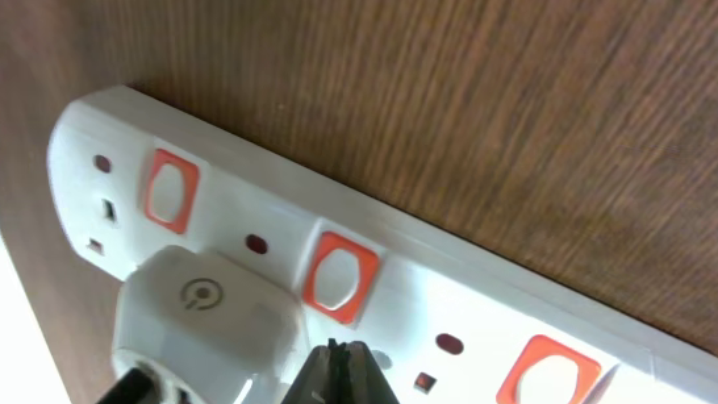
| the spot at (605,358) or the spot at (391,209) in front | the spot at (605,358) |
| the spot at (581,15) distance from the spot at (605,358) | 3 inches |
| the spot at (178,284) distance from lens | 4 inches |
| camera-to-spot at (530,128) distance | 4 inches |
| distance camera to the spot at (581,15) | 3 inches |
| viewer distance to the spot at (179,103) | 5 inches |
